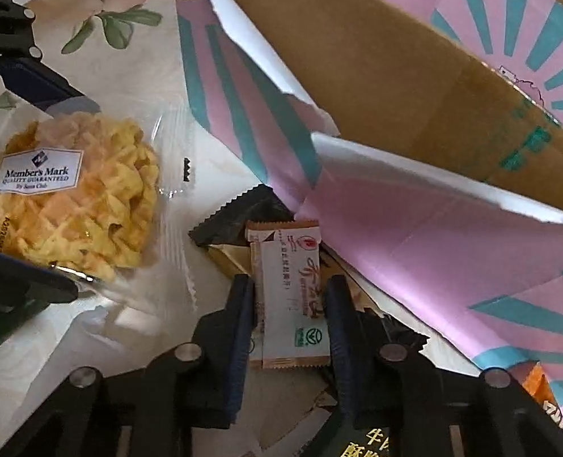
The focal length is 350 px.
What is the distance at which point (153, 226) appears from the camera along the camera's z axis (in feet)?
0.464

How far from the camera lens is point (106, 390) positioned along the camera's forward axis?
6.4cm

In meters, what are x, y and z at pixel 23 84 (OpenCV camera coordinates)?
(-0.115, -0.060, 0.112)

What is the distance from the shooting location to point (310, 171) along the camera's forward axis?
0.124 meters

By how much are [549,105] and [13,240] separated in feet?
0.967

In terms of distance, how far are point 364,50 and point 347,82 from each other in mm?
11

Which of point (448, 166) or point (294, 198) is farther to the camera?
point (294, 198)

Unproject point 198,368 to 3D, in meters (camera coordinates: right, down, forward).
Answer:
(-0.018, 0.031, 0.071)

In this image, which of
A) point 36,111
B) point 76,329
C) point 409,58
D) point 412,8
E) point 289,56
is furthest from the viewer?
point 412,8

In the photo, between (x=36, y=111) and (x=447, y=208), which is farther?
(x=36, y=111)

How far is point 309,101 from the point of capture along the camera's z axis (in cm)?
7.8

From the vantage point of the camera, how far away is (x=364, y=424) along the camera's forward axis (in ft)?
0.211

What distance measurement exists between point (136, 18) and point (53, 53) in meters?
0.066

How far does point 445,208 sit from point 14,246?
14.0 cm

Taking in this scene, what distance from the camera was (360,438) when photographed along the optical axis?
0.099 metres

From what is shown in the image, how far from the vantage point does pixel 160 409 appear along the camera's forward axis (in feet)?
0.190

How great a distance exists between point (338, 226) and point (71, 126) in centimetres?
12.1

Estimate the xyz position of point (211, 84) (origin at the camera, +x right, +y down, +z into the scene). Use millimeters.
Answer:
(-29, -58, 131)

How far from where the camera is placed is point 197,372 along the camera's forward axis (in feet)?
0.234

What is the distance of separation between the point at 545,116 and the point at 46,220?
14.7 cm

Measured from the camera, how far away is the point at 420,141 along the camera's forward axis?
3.11 inches

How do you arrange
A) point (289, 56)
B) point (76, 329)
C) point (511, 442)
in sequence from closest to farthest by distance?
1. point (511, 442)
2. point (289, 56)
3. point (76, 329)

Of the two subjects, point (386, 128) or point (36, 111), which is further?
point (36, 111)
